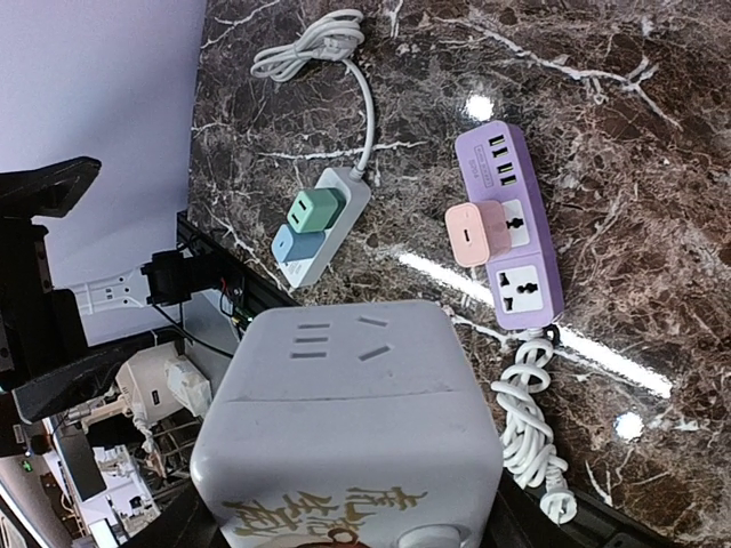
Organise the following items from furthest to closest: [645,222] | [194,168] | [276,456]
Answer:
[194,168] > [645,222] > [276,456]

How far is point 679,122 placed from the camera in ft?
0.62

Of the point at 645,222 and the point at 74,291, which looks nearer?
the point at 645,222

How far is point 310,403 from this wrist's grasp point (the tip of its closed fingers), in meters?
0.04

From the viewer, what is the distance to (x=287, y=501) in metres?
0.06

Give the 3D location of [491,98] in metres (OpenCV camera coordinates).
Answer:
(0.113, -0.146, 0.289)

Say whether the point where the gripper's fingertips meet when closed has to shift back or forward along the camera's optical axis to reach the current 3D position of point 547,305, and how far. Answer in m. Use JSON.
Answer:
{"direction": "forward", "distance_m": 0.170}

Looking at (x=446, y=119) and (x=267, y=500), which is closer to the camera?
(x=267, y=500)

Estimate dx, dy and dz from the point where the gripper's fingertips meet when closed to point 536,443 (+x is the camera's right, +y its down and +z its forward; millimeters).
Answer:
(150, 88, 187)

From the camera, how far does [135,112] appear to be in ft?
2.08

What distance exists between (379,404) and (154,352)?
96.3 cm

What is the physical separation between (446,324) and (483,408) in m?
0.03

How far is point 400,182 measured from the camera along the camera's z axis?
37.4 cm

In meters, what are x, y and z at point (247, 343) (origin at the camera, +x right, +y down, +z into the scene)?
(-0.025, 0.016, 0.090)

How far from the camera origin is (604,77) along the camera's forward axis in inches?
8.67

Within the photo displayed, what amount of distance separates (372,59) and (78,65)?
56.0 centimetres

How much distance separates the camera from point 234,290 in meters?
0.63

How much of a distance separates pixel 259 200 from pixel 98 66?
1.413 feet

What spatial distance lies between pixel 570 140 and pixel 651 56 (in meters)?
0.09

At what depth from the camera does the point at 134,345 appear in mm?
164

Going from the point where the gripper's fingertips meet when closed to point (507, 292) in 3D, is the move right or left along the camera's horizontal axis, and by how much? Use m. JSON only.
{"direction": "right", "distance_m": 0.117}

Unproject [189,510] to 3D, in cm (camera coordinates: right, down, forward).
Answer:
(-3.3, 4.7, 6.4)

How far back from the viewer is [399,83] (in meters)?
0.35

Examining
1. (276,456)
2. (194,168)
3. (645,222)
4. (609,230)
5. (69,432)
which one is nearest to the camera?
(276,456)

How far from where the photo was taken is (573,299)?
27.5cm

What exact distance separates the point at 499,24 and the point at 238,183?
0.45 m

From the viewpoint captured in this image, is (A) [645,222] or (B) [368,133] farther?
(B) [368,133]
